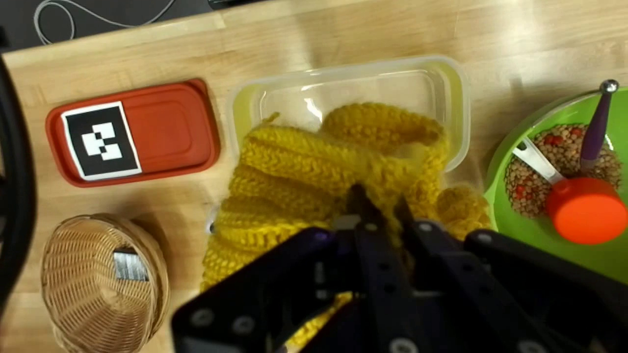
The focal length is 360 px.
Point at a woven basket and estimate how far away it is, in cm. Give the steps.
Pixel: (108, 310)
Edges: (41, 283), (168, 283)
Apparent span = 168 - 41 = 127 px
Physical span: about 17.3 cm
Distance from the camera = focal length * physical span / apparent span = 360 * 17.3 / 127 = 49.0 cm
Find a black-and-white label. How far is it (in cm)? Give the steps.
Pixel: (99, 138)
Edges: (91, 106), (109, 178)
Apparent span = sqrt((109 - 91)^2 + (178 - 106)^2) = 74 px
Physical span: about 9.8 cm
Distance from the camera = focal length * physical span / apparent span = 360 * 9.8 / 74 = 47.7 cm
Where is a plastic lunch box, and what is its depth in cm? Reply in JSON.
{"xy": [419, 84], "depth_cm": 39.5}
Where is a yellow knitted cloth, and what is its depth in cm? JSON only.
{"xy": [332, 162], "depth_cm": 17.2}
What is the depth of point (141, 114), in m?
0.46
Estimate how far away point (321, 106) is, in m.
0.42
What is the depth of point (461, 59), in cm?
38.2
